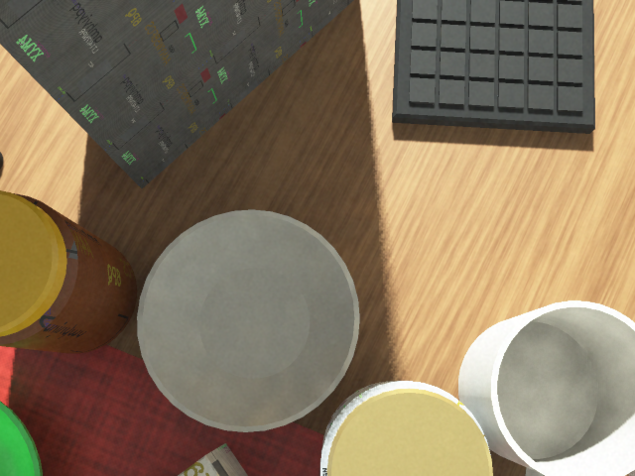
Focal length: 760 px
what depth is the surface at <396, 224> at 47.9 centimeters.
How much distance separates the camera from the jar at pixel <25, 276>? 33.8 centimeters.
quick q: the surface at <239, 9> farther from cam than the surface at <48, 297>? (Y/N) Y.
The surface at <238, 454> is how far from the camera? 45.4 centimeters.
